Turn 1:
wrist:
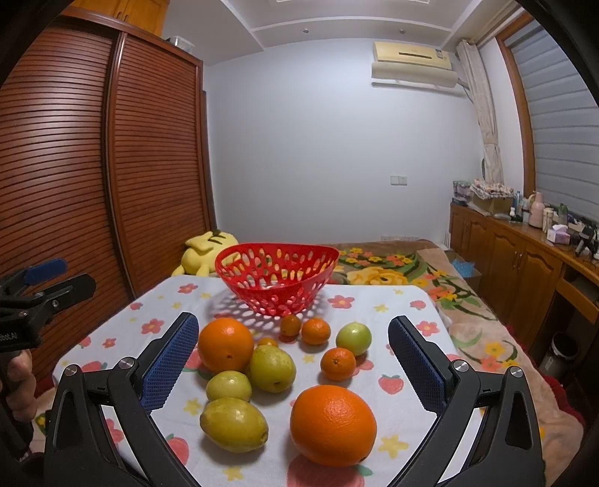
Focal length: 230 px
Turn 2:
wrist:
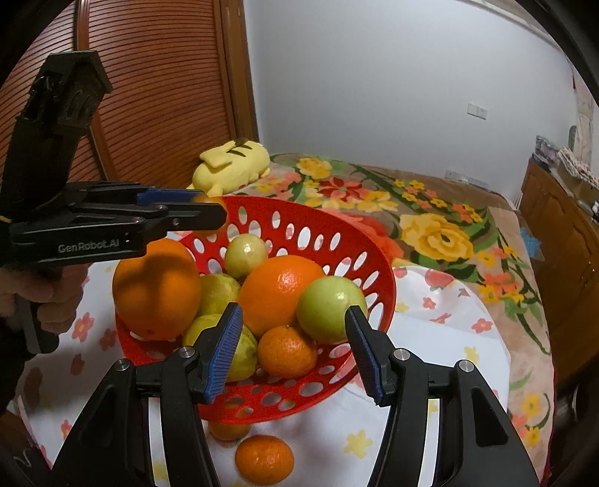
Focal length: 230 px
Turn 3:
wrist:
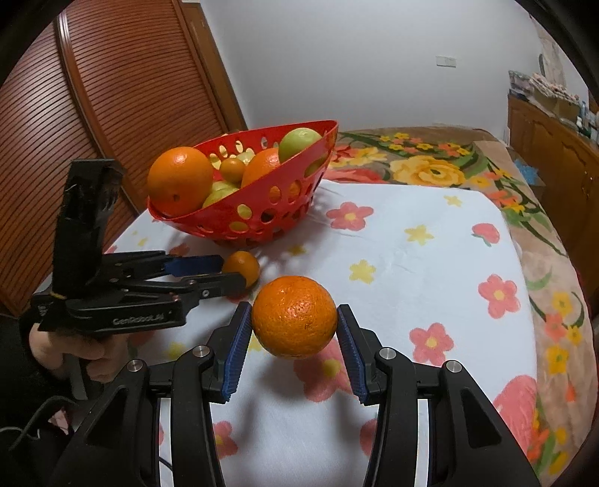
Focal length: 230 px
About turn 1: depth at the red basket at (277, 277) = 2 feet
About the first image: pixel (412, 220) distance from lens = 7 feet
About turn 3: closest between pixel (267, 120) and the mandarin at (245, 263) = The mandarin at (245, 263)
